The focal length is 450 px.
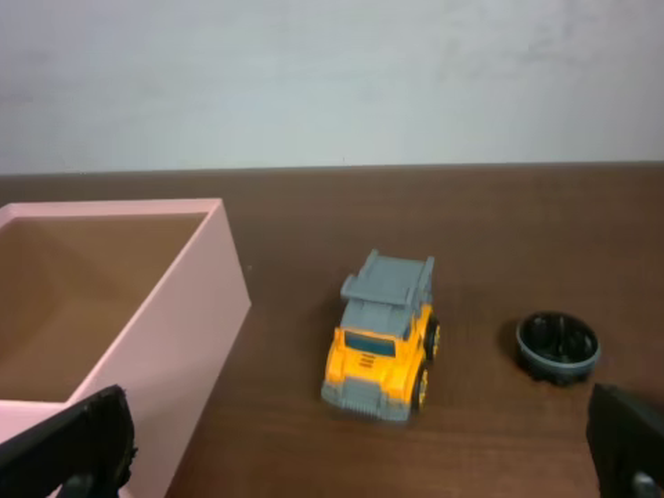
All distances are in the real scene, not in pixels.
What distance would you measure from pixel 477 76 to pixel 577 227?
9.30 inches

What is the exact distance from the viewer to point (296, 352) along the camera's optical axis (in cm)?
34.2

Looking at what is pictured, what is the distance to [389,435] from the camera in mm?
275

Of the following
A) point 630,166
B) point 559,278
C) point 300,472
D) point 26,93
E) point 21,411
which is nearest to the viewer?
point 21,411

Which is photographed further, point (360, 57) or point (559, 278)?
point (360, 57)

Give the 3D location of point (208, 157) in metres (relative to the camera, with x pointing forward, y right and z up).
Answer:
(0.672, -0.183, 0.137)

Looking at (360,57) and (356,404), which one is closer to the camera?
(356,404)

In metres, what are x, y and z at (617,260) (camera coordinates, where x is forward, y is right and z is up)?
(0.392, 0.257, -0.011)

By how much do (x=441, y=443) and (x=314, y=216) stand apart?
309 millimetres

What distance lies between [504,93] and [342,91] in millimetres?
209

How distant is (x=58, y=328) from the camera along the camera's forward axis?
15.57 inches

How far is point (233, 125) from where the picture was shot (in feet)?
2.10

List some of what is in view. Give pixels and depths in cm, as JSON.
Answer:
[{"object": "black round cap", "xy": [558, 345], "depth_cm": 29.3}, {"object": "yellow toy truck", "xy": [383, 335], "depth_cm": 26.3}]

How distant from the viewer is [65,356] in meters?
0.36

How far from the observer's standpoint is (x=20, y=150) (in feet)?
2.34

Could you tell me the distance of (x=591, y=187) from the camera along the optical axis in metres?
0.51

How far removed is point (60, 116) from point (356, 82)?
443 millimetres

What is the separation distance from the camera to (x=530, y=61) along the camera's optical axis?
1.777 ft
